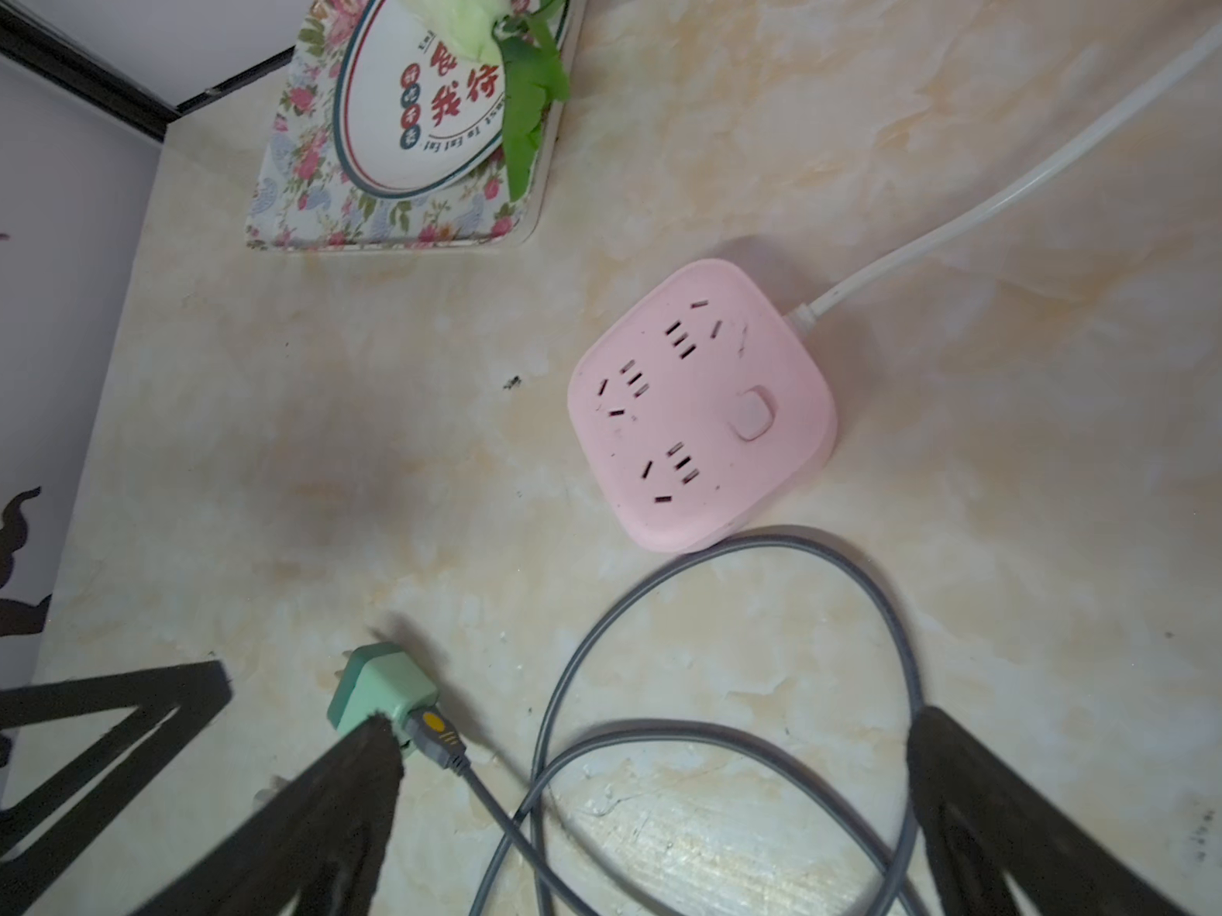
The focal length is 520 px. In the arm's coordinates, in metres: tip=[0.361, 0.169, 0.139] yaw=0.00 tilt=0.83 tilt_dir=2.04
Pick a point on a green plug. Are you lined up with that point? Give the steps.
Green plug: at (386, 686)
Spot straight below the gripper: (795, 665)
Gap right in the picture ~ -0.198 m
Gap up in the picture ~ -0.019 m
Picture right, in the arm's axes = (cos(yaw), sin(yaw)) = (cos(0.00), sin(0.00)) = (1.000, 0.000)
Picture up, in the arm's axes = (-sin(yaw), cos(yaw)) = (0.000, 1.000)
Move = gap right * picture right + gap up * picture up = -0.198 * (1.000, 0.000) + (-0.019) * (0.000, 1.000) = (-0.198, -0.019) m
Goal = tip + move = (0.361, 0.169) + (-0.198, -0.019) = (0.163, 0.150) m
Length of the move = sqrt((-0.198)**2 + (-0.019)**2) = 0.199 m
Lined up (within 0.02 m)? 0.199 >= 0.02, so no
